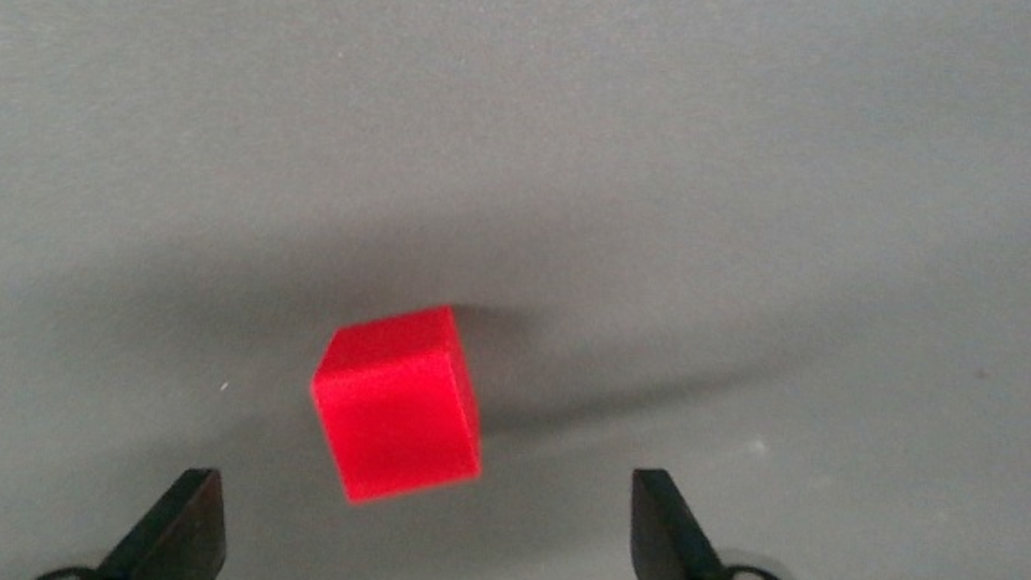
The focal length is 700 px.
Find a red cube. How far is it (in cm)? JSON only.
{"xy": [392, 380], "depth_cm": 15.9}
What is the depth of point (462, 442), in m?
0.16
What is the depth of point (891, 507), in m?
0.22
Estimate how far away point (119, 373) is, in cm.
20.1
